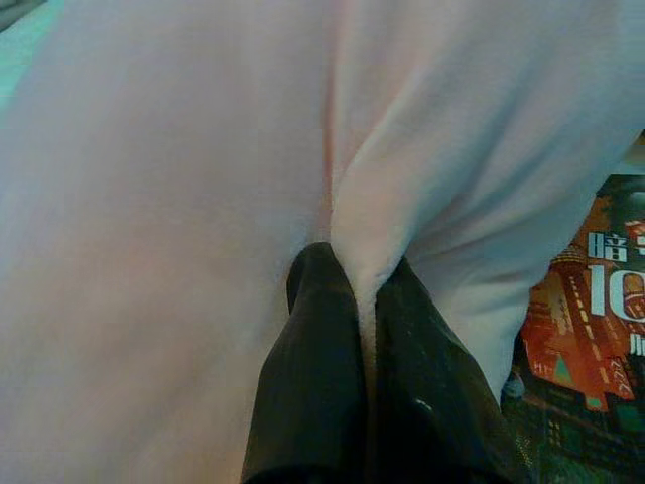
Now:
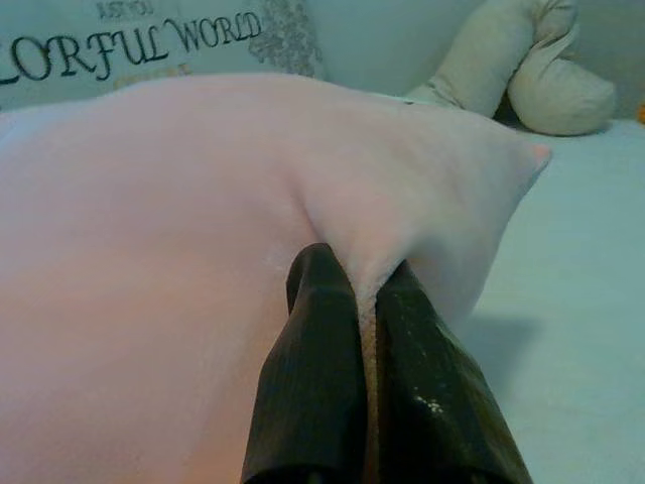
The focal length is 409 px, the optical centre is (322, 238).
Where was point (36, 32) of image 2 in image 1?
out of view
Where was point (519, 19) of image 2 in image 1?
out of view
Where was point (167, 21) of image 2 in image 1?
out of view
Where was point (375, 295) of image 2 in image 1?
on the gripper
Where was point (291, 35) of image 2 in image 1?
out of view
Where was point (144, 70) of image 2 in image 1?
out of view
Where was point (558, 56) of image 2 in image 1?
out of view
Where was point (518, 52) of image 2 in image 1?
out of view
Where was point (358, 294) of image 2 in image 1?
moved
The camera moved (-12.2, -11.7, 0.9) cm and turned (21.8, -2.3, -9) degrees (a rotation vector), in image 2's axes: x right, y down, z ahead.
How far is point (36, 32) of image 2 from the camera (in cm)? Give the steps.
Same point in image 1: out of view, so can't triangulate
Estimated depth ≈ 57.0 cm
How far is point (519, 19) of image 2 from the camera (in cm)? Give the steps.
Same point in image 1: out of view, so can't triangulate
Estimated depth ≈ 83.4 cm
